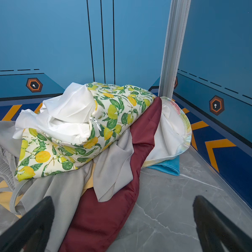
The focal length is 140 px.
How far in the gripper's pointing direction does the cloth located at (166, 168) lie beyond the fingertips? Tell me briefly.
Answer: It's 176 millimeters.
how much left or right till im lined up with the cloth located at (166, 168)
Tell me briefly.
Answer: Should be 100 millimeters right.
